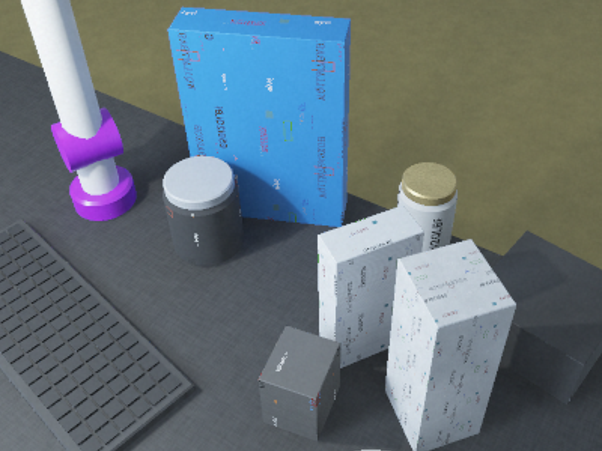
Seen from the camera, the jar located at [203, 211] lies at a depth of 0.799 m.
Seen from the camera, the box located at [559, 313] lies at a depth of 0.711 m.
Ranking the point at [428, 391] and the point at [393, 427] by depth, the farther comes out as the point at [393, 427].
